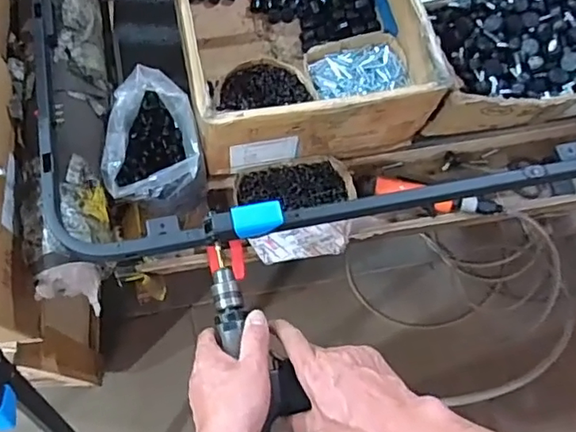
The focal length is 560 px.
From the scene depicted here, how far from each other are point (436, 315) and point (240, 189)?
883mm

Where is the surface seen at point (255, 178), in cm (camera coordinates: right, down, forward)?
(-5.3, -5.9, 85.9)

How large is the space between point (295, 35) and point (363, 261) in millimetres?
851

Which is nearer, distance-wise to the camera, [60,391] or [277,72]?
[277,72]

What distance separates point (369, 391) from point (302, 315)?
107.1 centimetres

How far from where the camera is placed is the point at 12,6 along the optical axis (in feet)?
2.596

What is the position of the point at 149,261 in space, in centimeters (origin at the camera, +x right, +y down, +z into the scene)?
(-21.8, 7.0, 85.3)

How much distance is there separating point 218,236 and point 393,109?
0.343 meters

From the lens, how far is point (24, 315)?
28.88 inches

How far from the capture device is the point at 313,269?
1.590 meters

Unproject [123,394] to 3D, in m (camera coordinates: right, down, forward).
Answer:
(-0.406, 0.434, 1.362)

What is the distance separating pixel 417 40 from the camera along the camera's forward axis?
836mm

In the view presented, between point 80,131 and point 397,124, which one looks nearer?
point 80,131

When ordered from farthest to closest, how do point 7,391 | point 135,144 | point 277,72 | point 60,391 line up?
point 60,391 > point 277,72 > point 135,144 > point 7,391

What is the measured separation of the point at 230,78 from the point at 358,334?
93.9cm

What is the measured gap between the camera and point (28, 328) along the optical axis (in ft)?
2.463

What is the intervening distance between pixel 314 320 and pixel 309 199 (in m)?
0.814

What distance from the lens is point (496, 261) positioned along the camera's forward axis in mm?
1604

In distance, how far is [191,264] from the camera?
0.854 m

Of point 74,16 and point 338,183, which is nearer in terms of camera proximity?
point 74,16

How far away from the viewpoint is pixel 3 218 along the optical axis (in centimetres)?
67.3

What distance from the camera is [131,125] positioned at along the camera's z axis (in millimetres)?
781

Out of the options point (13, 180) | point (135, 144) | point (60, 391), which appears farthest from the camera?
point (60, 391)
